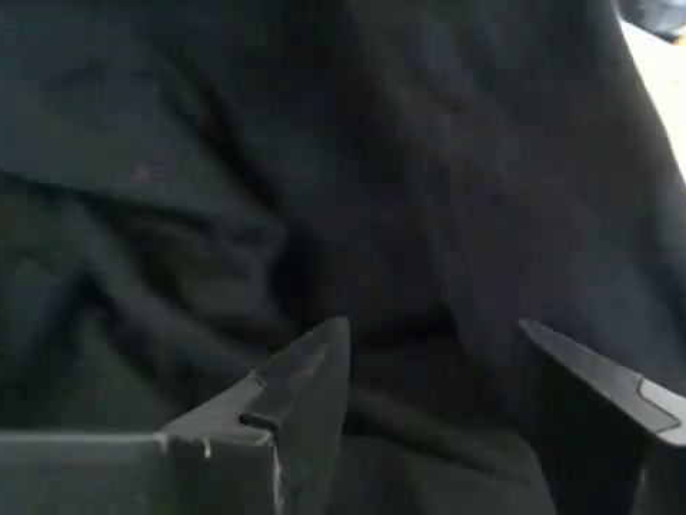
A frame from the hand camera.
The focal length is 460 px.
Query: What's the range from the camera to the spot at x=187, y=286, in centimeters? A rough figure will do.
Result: 17 centimeters
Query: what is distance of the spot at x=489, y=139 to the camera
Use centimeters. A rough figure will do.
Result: 14 centimeters
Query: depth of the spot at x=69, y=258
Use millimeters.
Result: 171 millimeters
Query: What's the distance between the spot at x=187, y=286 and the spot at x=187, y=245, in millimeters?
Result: 15 millimeters
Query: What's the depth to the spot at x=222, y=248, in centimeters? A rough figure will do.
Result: 17 centimeters
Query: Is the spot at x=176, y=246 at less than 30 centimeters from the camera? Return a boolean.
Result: True
